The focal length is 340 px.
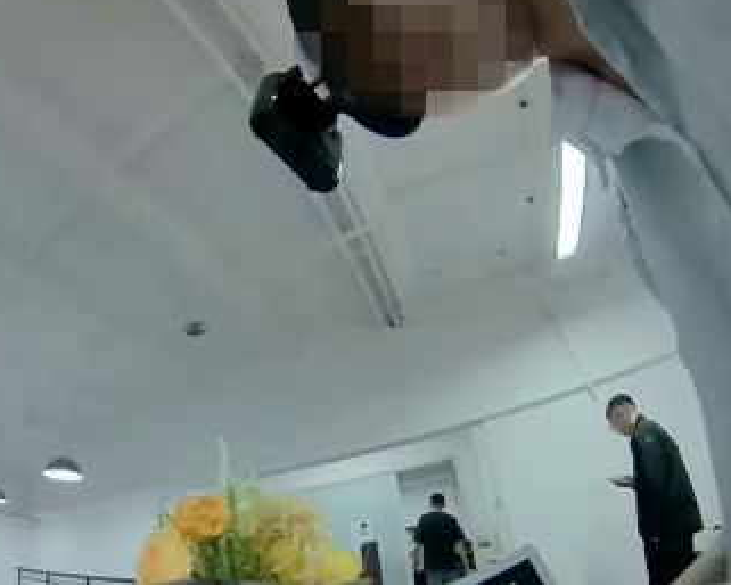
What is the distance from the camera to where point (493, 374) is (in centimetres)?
339.4

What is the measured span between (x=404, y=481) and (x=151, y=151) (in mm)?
5206

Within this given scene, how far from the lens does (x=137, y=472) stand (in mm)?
3507

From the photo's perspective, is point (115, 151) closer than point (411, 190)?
Yes

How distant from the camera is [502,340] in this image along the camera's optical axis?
3.560 meters

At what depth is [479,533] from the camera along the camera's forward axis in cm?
383.6

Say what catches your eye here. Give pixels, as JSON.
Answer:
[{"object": "flowers", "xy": [237, 540]}]

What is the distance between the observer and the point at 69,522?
334.0 centimetres

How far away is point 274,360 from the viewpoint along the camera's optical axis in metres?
4.025

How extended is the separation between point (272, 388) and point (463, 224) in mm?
2601

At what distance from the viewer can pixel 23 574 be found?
106.87 inches

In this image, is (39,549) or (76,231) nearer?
(76,231)

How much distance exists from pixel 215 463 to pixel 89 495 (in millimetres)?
2643

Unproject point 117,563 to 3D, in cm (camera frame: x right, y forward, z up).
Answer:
(-329.9, 292.3, -380.4)

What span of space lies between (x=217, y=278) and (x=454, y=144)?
2.206m

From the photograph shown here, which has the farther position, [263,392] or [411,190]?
[263,392]

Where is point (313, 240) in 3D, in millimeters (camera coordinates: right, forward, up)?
(-440, 3136, 467)

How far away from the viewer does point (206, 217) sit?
2.637m
